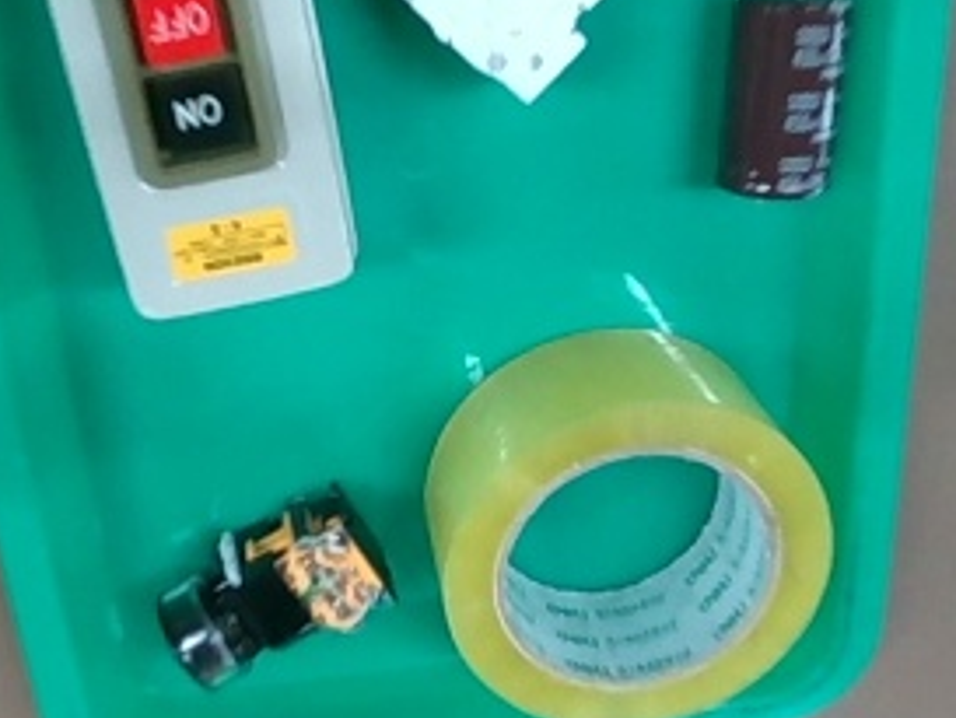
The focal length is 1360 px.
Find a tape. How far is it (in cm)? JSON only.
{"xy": [635, 656], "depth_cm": 41.5}
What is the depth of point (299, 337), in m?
0.393
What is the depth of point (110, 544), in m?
0.418
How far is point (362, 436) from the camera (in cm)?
41.0
